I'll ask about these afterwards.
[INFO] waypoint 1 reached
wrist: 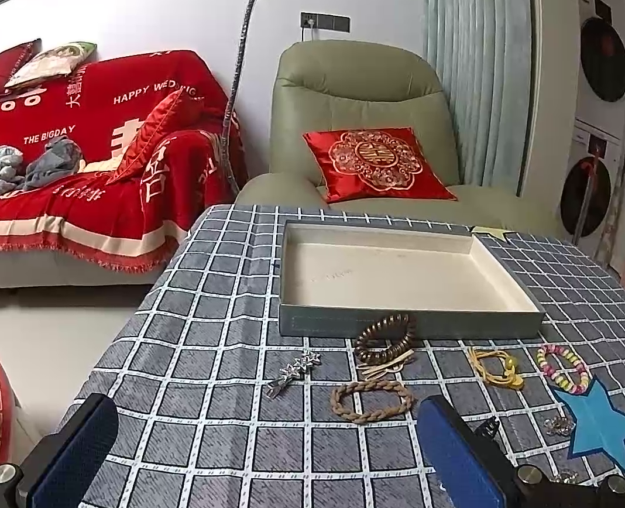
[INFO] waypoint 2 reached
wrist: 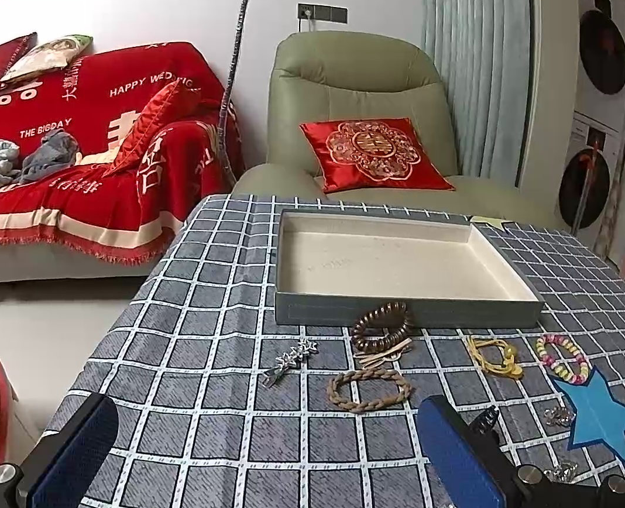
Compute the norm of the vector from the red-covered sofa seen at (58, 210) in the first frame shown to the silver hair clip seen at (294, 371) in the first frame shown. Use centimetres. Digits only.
107.1
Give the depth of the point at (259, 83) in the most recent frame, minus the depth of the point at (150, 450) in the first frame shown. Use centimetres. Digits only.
150.2
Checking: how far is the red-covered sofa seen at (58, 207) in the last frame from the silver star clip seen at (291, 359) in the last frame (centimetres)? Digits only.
105.4
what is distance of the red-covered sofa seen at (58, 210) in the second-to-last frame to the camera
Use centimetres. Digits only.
95.4
